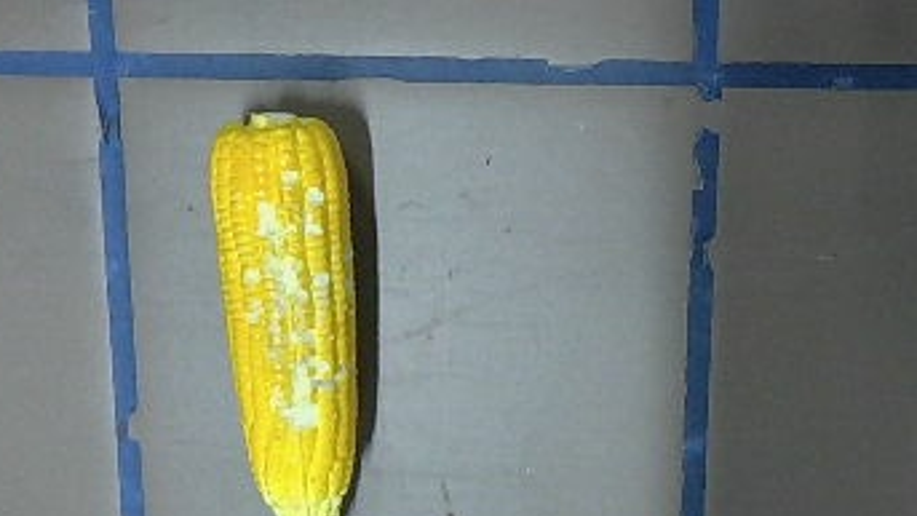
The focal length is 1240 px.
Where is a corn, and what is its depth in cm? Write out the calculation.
Location: (276, 172)
Edge pixels: (227, 343), (355, 332)
Span in pixels = √((355 − 227)² + (343 − 332)²) = 128 px
Real span ≈ 4.8 cm
Distance from the camera = focal length × real span ÷ span in pixels = 1240 × 4.8 ÷ 128 = 46.5 cm
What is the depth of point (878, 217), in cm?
49.4
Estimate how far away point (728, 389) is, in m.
0.511
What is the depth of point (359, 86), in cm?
48.9
